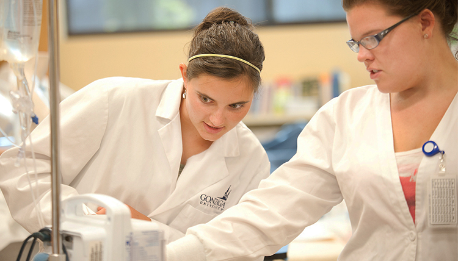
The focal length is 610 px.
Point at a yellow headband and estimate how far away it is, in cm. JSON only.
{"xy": [225, 57], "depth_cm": 122.3}
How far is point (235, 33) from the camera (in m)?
1.244
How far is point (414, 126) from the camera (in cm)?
111.2
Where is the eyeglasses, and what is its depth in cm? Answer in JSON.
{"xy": [374, 38], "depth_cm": 107.4}
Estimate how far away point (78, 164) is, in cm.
128.3
